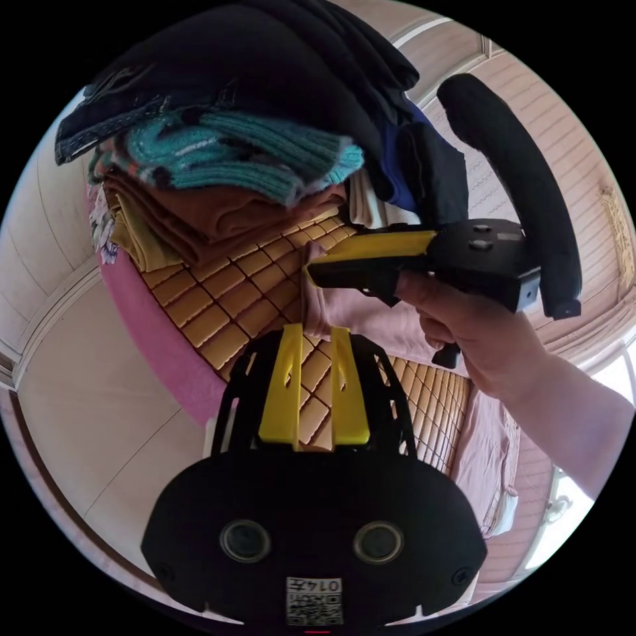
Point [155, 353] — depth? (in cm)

roughly 14.2 cm

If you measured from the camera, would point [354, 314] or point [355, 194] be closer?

point [354, 314]

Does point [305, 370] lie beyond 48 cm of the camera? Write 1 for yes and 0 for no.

0

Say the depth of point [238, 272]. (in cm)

roughly 21.6 cm

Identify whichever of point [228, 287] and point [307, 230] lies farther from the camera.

point [307, 230]

